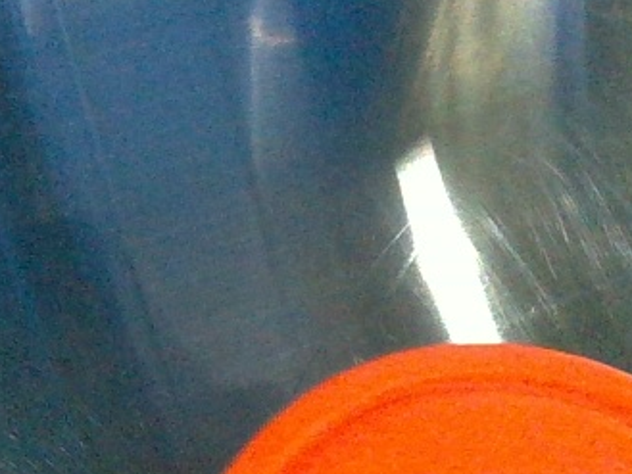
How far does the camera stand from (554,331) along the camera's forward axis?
0.140 metres

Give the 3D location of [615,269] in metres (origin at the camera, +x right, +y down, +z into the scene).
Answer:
(0.056, 0.006, 0.148)

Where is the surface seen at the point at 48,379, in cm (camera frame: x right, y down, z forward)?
(-4.7, 2.5, 13.1)

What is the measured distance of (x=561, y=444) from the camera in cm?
6.8

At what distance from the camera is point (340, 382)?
7.1cm

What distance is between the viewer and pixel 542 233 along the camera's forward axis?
0.155 metres

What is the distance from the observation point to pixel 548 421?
69mm

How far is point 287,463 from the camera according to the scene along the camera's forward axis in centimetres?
6.6

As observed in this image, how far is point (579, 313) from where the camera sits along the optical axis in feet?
0.466

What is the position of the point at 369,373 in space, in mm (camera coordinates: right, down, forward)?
(5, 13, 71)

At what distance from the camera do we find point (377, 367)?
2.81 inches

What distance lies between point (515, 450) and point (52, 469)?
0.083 metres

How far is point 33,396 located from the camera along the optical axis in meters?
0.128
